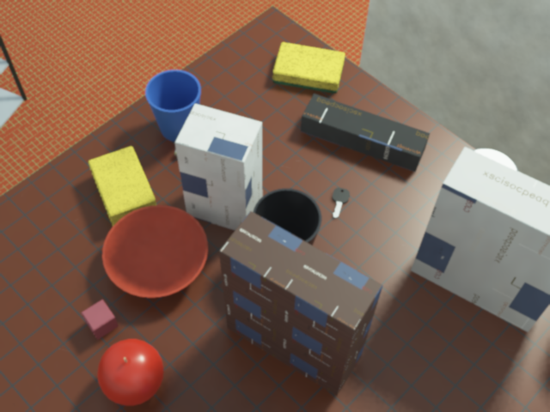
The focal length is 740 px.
Prompt: Can you see whether the block at (100, 319) or the sponge at (308, 68) is farther from the camera? Use a full sentence.
Response: Of the block at (100, 319) and the sponge at (308, 68), the one with the larger depth is the sponge.

Prompt: The block at (100, 319) — how wide is it in reality? Roughly is fine. Use a full sentence.
Response: In reality, the block at (100, 319) is 3cm wide.

Prompt: What does the sponge at (308, 68) measure lengthwise? Roughly is fine. Use a full sentence.
Response: The span of the sponge at (308, 68) along its longest direction is 10cm.

